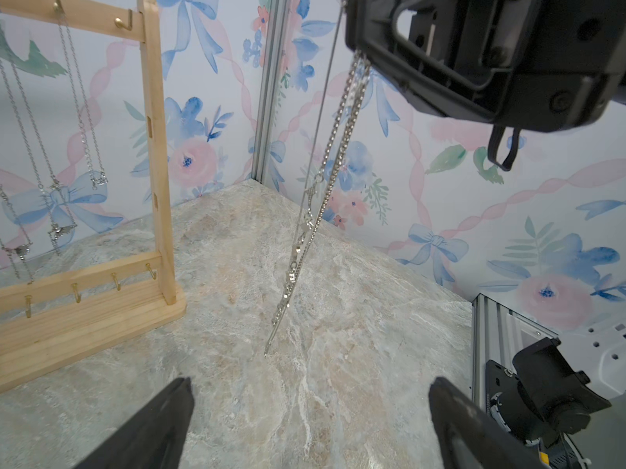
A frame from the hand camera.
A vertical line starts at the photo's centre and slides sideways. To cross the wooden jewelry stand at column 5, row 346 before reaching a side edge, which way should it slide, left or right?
Left.
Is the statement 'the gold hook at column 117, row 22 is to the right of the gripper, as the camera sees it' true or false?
False.
